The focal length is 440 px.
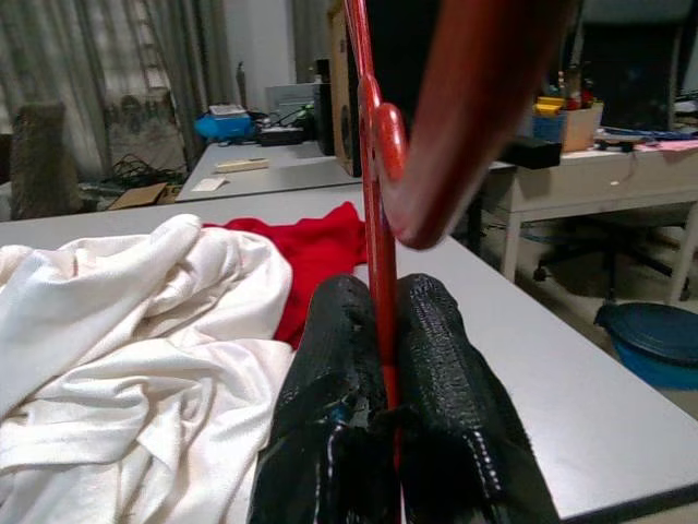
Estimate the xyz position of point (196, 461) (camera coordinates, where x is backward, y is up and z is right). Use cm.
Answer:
(-19.6, -9.1, -6.6)

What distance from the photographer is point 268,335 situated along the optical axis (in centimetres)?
30.5

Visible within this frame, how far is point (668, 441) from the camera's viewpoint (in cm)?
25.9

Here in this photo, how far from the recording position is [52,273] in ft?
0.77

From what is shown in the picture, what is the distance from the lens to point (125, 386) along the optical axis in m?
0.21

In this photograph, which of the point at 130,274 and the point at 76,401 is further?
the point at 130,274

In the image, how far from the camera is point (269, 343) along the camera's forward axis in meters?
0.25

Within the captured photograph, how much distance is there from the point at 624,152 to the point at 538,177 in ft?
0.71

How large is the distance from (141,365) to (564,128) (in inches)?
41.42

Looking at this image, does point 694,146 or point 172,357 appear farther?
point 694,146

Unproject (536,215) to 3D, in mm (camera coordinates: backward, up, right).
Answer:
(-1016, 92, 437)

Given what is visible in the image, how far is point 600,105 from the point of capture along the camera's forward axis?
1038mm

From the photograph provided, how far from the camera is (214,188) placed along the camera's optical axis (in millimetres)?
926

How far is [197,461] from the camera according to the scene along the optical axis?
0.20m

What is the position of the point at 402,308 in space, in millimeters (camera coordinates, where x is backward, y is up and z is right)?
(-79, -9, 10)

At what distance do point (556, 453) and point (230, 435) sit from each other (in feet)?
0.60

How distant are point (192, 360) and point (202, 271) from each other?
0.291 ft

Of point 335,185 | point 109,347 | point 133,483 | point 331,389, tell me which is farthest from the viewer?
point 335,185

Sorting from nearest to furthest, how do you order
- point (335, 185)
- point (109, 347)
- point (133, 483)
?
point (133, 483)
point (109, 347)
point (335, 185)

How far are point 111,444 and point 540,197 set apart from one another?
99.4 centimetres

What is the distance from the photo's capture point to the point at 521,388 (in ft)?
1.01

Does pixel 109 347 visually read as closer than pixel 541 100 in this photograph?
Yes

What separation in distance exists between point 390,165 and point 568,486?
0.24m
